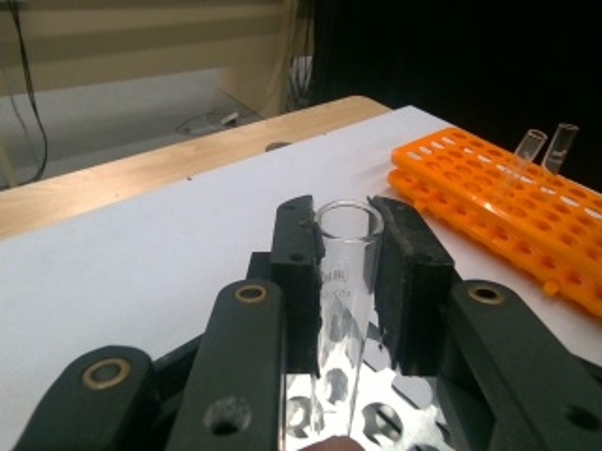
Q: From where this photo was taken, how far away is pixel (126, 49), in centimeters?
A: 141.6
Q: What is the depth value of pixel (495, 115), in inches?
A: 44.5
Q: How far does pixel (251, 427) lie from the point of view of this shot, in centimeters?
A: 4.7
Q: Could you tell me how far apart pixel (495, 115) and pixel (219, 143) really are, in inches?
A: 35.7
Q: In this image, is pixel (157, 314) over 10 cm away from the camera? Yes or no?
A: yes
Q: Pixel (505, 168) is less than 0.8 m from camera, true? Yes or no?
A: yes
